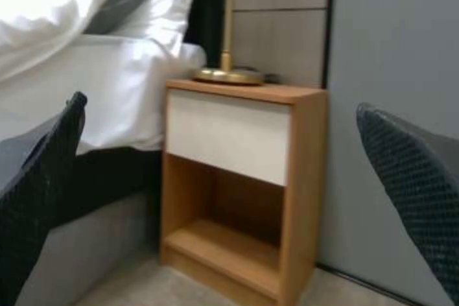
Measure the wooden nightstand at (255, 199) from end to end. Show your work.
Actual span ≈ 45.0 cm
Opposite edges: (163, 194), (320, 203)
Span in the image = sqrt((320 - 163)^2 + (203 - 194)^2) = 157 px
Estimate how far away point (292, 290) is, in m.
0.779
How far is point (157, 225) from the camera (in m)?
1.014
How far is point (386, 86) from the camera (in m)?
0.823
